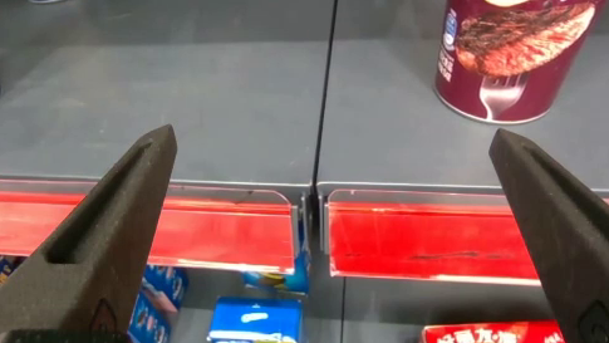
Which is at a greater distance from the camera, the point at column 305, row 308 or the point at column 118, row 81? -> point at column 305, row 308
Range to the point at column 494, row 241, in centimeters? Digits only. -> 19.4
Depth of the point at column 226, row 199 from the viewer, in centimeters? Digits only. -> 21.1
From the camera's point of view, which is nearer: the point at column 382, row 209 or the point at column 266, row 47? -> point at column 382, row 209
